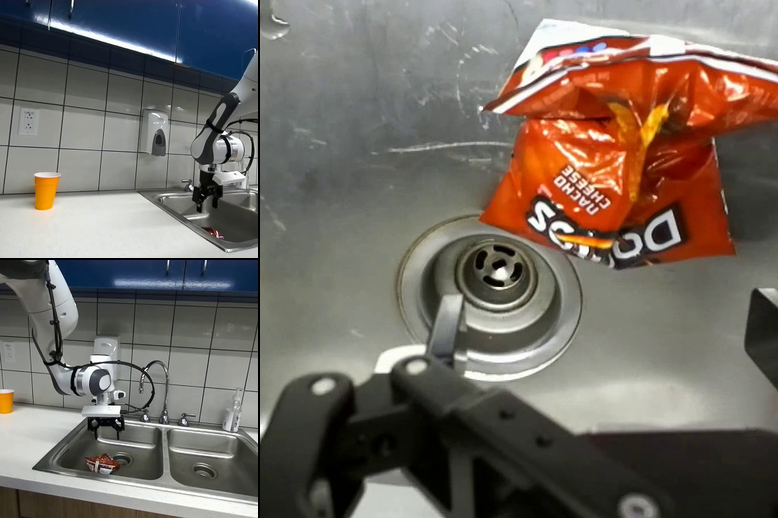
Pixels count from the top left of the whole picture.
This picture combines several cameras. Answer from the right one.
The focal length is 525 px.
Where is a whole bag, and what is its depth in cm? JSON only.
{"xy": [610, 169], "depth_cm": 22.5}
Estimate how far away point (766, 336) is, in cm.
15.1
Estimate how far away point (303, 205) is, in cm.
30.3
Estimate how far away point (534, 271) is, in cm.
33.5
